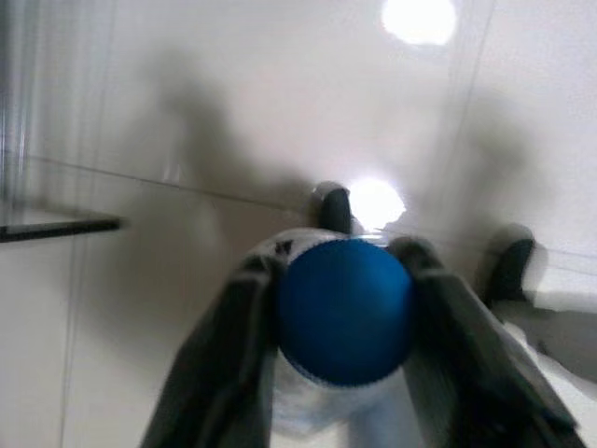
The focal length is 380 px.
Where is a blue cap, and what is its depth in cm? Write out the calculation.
Location: (345, 293)
Opposite edges: (345, 239), (345, 385)
Size in pixels = 385 - 239 = 146 px
Physical size ≈ 2.9 cm
Depth = focal length × physical size / size in pixels = 380 × 2.9 / 146 = 7.5 cm
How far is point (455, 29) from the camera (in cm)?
52.7
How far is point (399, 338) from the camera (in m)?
0.073
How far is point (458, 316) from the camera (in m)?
0.067
